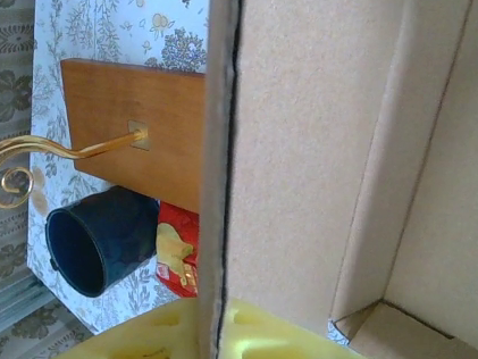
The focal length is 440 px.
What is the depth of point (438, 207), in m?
0.258
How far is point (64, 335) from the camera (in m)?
0.695
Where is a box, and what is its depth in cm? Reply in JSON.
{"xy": [419, 191], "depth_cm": 26.2}
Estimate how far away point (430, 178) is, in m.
0.257
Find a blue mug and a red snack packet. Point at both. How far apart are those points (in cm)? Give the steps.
Blue mug: at (101, 236), depth ≈ 38.3 cm
Red snack packet: at (177, 232), depth ≈ 39.4 cm
Gap across the image ≈ 6.5 cm
Depth gap = 39.4 - 38.3 = 1.1 cm
Distance = √(gap across the image² + depth gap²) = √(6.5² + 1.1²) = 6.6 cm
